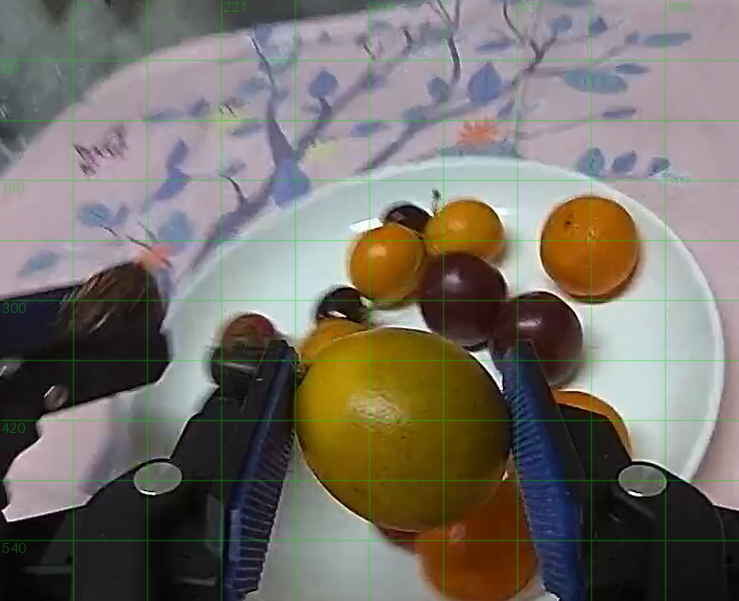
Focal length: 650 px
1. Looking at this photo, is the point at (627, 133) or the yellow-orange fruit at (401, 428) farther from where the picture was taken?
The point at (627, 133) is farther.
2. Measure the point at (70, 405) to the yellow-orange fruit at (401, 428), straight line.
Close to 8.4 centimeters.
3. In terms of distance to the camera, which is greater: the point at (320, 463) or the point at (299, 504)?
I think the point at (299, 504).
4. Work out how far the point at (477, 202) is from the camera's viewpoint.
Around 30.9 centimeters.
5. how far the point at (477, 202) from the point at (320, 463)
Roughly 21.7 centimeters.
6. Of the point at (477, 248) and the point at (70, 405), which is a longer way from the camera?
The farther one is the point at (477, 248).
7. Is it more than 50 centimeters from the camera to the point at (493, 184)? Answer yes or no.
No
